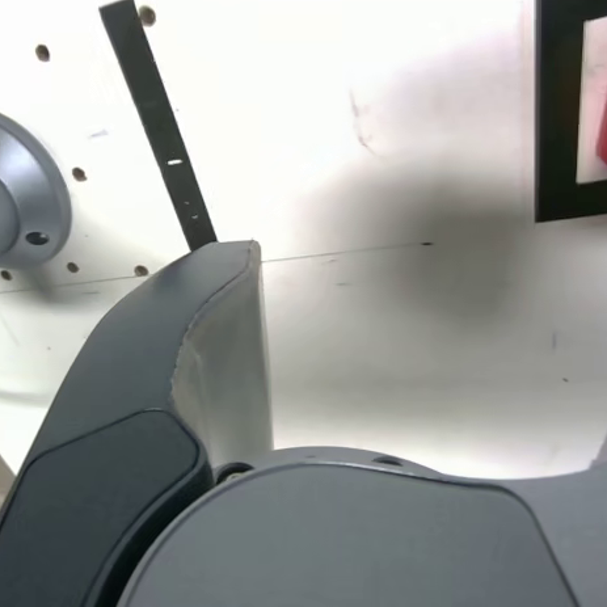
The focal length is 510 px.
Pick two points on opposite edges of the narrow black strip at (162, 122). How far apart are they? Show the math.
Actual size ~ 1.8 cm
Edges: (145, 129), (175, 118)
Apparent size = sqrt((175 - 145)**2 + (129 - 118)**2) = 32 px
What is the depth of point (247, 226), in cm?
29.7
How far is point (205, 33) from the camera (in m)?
0.244
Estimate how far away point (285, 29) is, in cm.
23.5
